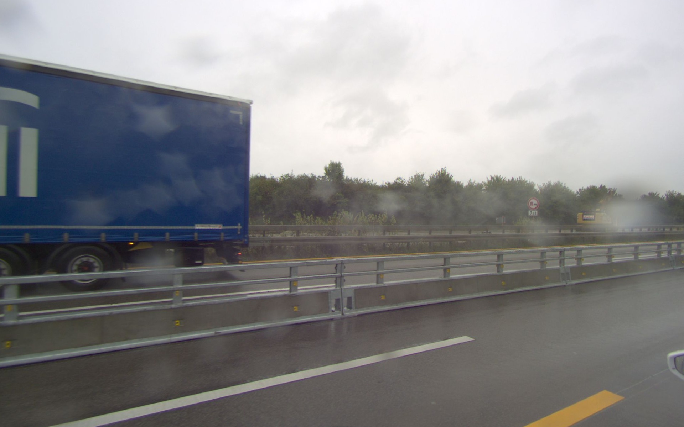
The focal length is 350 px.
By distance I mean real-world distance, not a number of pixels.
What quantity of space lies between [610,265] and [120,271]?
11.1m

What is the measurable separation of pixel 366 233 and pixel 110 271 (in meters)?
11.0

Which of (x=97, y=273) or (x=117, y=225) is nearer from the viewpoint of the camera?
(x=97, y=273)

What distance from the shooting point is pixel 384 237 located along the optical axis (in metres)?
14.8

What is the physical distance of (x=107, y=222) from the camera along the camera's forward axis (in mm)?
6741

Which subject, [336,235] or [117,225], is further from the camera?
[336,235]

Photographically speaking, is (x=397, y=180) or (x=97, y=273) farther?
(x=397, y=180)

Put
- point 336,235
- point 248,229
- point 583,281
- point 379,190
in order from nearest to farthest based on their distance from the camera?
point 248,229, point 583,281, point 336,235, point 379,190

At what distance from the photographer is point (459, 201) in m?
51.6

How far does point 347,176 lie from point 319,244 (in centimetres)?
3418

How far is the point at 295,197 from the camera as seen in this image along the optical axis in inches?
334

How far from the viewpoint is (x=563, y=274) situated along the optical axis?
833 cm

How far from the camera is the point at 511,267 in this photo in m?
6.99

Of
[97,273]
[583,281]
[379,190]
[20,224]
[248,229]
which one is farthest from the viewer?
[379,190]

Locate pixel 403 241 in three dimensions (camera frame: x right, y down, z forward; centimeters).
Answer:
(269, 110, 1614)

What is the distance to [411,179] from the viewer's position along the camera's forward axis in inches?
1912

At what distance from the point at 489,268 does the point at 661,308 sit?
8903 millimetres

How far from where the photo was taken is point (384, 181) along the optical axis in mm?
52857

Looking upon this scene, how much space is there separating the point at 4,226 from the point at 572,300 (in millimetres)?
11798

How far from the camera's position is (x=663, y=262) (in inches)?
430

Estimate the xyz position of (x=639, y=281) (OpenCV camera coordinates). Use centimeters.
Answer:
(839, 180, 998)

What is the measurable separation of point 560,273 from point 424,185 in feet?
139

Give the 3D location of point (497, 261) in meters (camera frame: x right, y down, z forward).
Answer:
(3.16, 0.90, 7.23)
